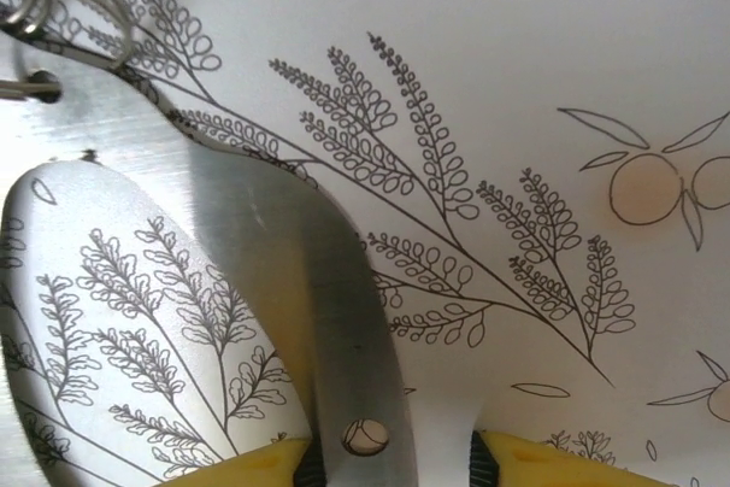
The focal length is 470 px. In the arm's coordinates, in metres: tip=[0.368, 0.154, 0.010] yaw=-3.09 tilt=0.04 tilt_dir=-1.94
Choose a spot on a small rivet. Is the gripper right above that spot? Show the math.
Small rivet: pixel (364, 438)
Spot straight below the gripper: (395, 456)
Error right in the image ~ -0.006 m
Error up in the image ~ 0.005 m
Image right, in the arm's axes = (cos(yaw), sin(yaw)) = (cos(-3.09), sin(-3.09)) = (-0.999, -0.052)
Image up, in the arm's axes = (-sin(yaw), cos(yaw)) = (0.052, -0.999)
Move = error right * image right + error up * image up = -0.006 * (-0.999, -0.052) + 0.005 * (0.052, -0.999) = (0.006, -0.005) m
Target = tip + move = (0.368, 0.154) + (0.006, -0.005) = (0.374, 0.149) m
Distance to move = sqrt(0.006**2 + (-0.005)**2) = 0.008 m
Lined up (within 0.02 m)? 0.008 < 0.02, so yes
